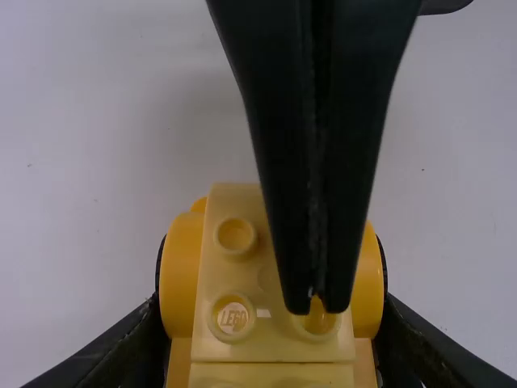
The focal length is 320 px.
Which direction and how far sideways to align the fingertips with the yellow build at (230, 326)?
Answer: Left 7 millimetres
